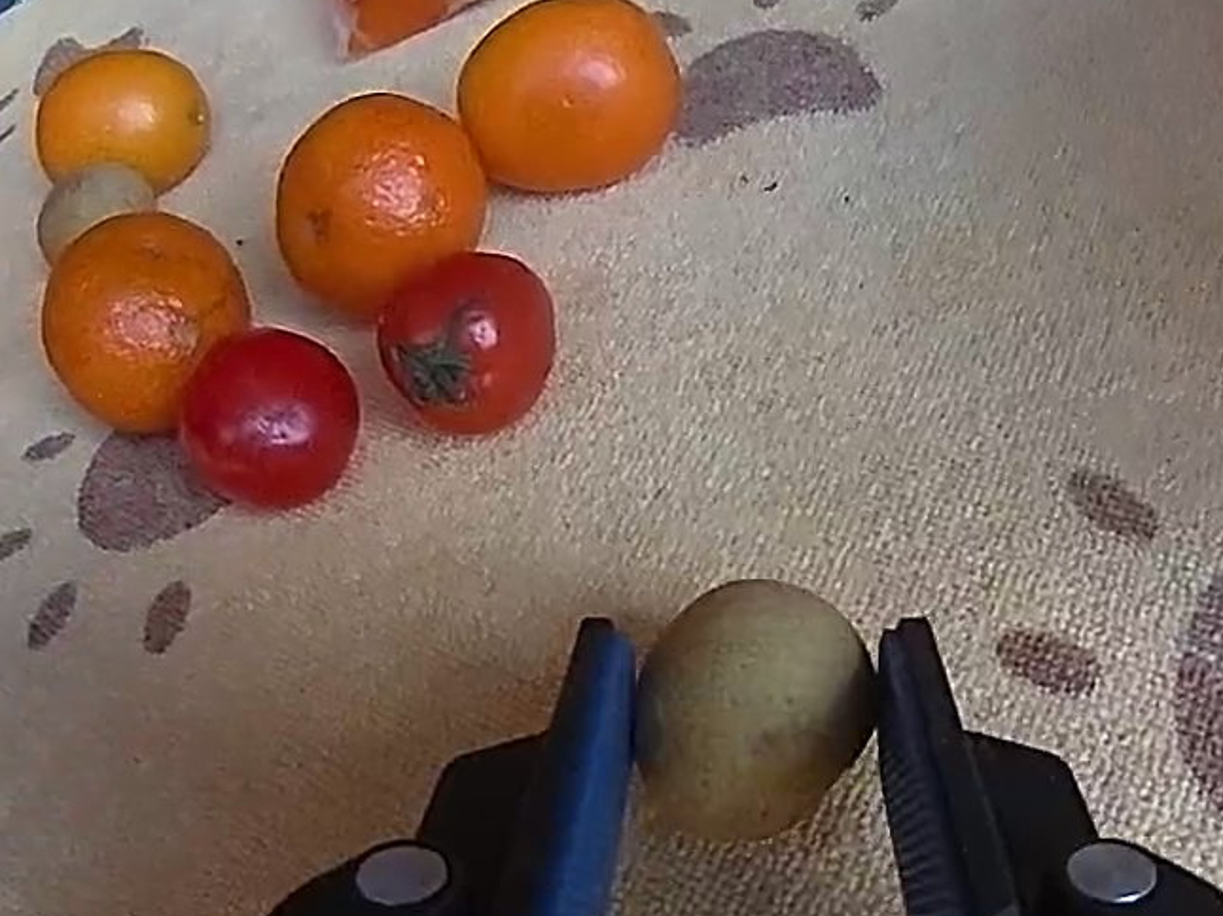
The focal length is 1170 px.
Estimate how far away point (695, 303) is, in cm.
19.9
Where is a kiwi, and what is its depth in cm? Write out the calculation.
Location: (752, 710)
Edge pixels: (755, 580), (755, 839)
Span in the image = 839 - 580 = 259 px
Physical span ≈ 2.7 cm
Depth = focal length × physical span / span in the image = 1170 × 2.7 / 259 = 12.2 cm
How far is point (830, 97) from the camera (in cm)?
23.2
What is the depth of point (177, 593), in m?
0.175
